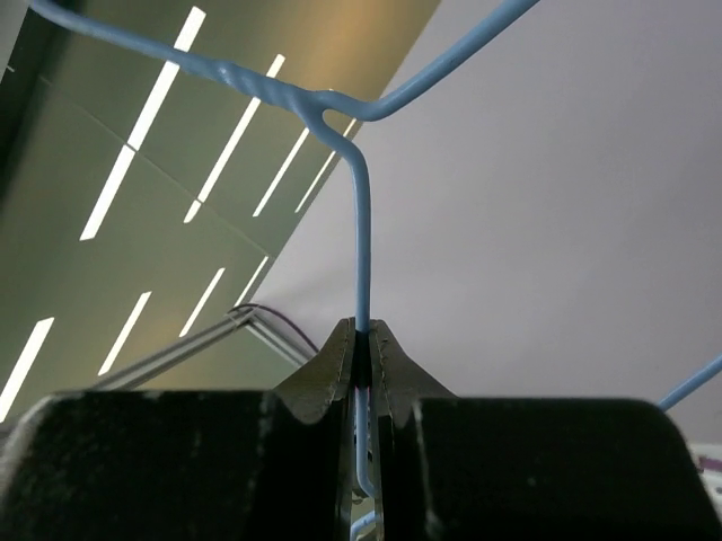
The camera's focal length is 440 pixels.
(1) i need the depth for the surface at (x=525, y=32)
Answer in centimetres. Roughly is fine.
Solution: Maybe 70 cm.
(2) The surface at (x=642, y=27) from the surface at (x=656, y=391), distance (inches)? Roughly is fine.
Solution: Around 23 in.
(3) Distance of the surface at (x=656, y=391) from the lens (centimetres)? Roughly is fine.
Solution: Close to 76 cm.
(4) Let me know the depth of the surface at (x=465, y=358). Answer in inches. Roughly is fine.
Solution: 33 in.
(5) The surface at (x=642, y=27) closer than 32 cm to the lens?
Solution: no
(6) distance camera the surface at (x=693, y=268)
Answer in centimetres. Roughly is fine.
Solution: The camera is 72 cm from the surface at (x=693, y=268).
